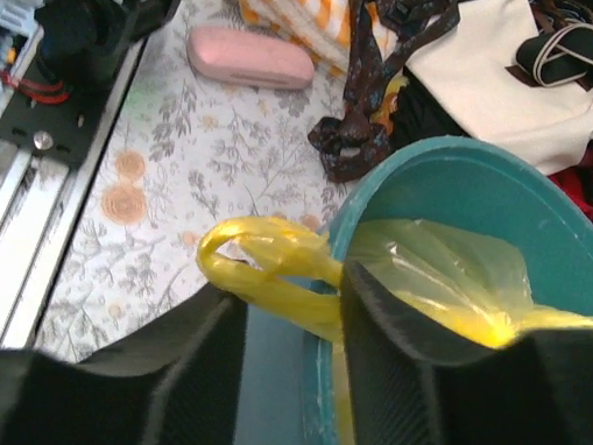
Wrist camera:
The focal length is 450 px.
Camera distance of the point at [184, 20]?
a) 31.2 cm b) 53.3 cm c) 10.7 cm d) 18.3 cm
b)
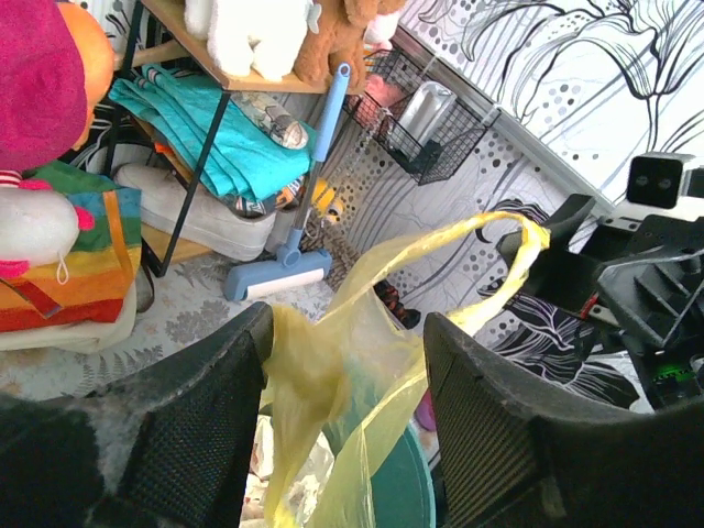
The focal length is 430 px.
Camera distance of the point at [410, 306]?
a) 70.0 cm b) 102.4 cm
b)
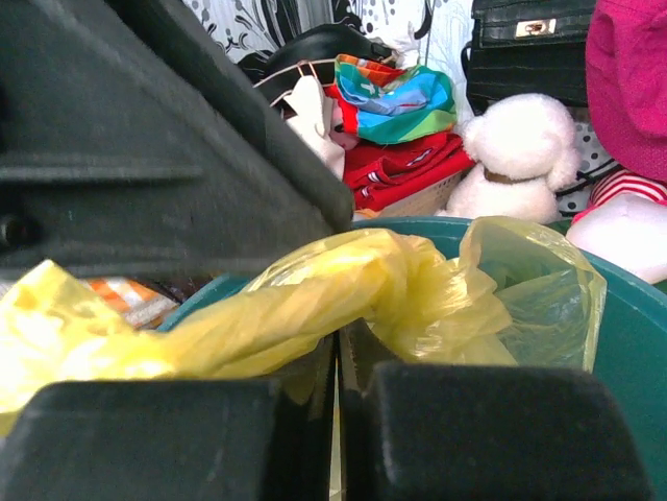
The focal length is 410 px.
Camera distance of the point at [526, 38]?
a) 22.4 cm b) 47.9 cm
b)
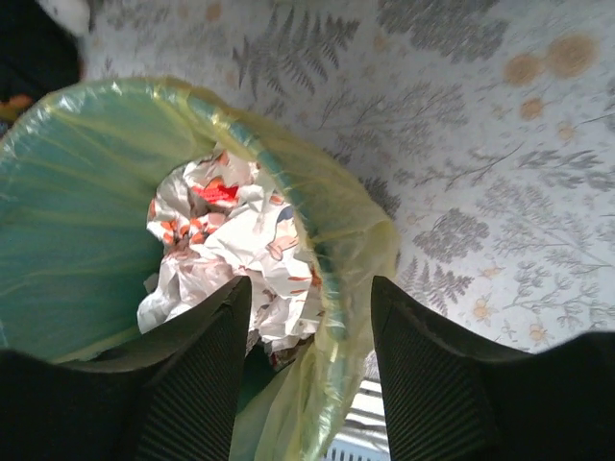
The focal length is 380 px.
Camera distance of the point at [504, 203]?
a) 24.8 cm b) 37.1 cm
b)
